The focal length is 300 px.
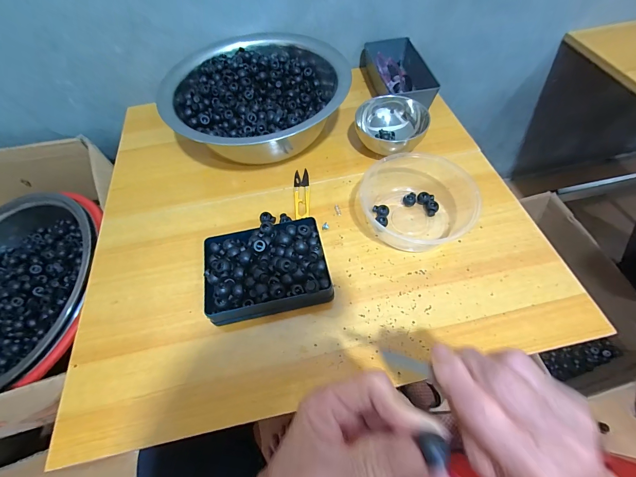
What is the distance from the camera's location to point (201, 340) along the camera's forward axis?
0.345 meters

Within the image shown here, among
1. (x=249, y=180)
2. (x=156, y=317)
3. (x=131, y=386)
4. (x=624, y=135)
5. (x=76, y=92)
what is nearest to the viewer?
(x=131, y=386)

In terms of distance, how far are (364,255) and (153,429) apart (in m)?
0.297

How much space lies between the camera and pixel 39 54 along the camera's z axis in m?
0.498

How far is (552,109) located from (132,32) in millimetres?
1128

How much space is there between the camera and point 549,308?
13.47 inches

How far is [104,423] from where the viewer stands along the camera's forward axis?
0.992 feet

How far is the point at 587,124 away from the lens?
0.947 meters

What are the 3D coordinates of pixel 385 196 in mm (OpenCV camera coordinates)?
(99, -62, 439)

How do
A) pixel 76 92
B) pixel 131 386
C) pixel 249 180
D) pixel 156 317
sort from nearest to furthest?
1. pixel 131 386
2. pixel 156 317
3. pixel 249 180
4. pixel 76 92

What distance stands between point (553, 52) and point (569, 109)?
1.088ft

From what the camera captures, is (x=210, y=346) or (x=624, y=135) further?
(x=624, y=135)

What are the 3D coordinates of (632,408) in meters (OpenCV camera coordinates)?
(0.733, 0.398, 0.700)

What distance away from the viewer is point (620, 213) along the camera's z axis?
100.2 cm

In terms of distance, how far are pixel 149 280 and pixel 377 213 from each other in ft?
1.031

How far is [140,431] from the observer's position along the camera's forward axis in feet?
0.981

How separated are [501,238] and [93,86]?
2.390 ft

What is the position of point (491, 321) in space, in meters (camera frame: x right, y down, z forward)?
(0.196, 0.094, 0.339)

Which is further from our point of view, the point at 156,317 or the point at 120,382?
the point at 156,317

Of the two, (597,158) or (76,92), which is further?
(597,158)

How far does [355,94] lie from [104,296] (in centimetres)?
52.6

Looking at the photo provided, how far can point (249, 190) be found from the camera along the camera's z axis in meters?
0.466

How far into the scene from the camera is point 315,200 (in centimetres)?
44.3
